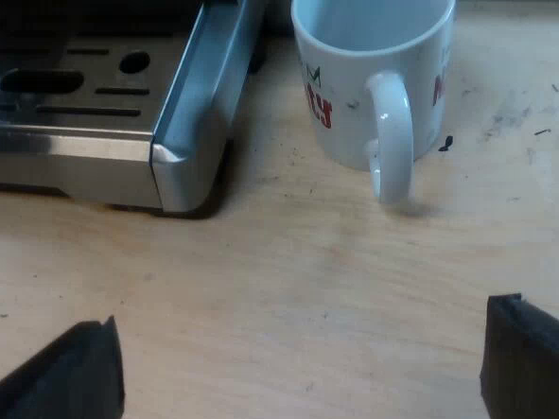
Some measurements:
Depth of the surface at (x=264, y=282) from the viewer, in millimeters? about 322 mm
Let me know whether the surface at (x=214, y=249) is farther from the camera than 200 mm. yep
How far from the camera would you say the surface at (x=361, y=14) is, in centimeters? about 34.5 cm
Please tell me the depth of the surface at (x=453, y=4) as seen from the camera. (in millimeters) about 287 mm
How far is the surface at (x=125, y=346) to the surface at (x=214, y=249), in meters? about 0.073 m
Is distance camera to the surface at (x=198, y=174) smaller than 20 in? yep
